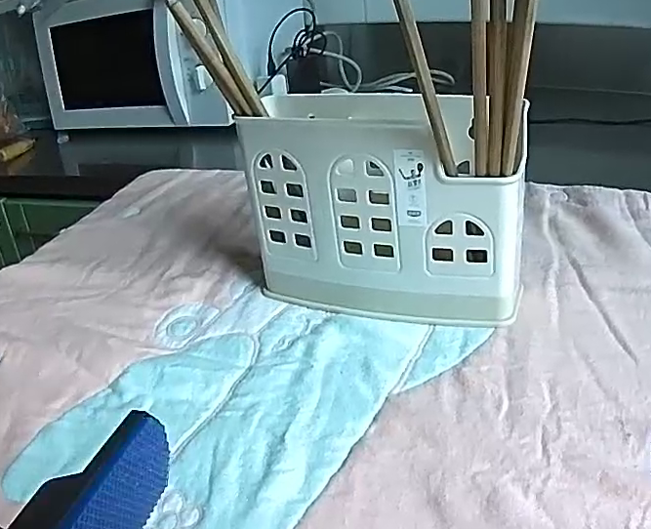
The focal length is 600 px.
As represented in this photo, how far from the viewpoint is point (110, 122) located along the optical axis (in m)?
1.02

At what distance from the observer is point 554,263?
0.46m

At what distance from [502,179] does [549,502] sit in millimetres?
189

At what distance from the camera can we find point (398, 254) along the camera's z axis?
0.40 m

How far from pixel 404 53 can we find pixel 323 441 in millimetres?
940

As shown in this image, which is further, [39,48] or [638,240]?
[39,48]

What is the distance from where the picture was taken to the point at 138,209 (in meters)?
0.66

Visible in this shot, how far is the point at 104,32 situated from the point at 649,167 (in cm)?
88.1

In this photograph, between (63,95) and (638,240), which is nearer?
(638,240)

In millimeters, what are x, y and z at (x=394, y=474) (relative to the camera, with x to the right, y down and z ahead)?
(34, 110, 299)

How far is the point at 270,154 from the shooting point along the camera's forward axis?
1.319 feet

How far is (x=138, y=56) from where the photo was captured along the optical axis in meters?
0.93

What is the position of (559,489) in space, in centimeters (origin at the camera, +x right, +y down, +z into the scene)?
(11.4, 11.4, 27.0)

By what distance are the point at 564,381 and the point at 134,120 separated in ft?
2.89

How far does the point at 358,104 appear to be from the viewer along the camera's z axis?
0.42 meters

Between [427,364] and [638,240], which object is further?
[638,240]

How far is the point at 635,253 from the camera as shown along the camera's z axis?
45.2cm

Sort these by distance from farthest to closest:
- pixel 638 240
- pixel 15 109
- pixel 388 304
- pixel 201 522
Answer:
pixel 15 109
pixel 638 240
pixel 388 304
pixel 201 522

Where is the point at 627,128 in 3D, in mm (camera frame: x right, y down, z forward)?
(439, -201, 789)

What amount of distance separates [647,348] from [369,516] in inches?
8.35

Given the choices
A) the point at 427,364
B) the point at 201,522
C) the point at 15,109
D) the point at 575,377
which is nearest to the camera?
the point at 201,522

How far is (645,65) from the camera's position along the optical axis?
940mm

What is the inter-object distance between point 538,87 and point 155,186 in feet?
2.37
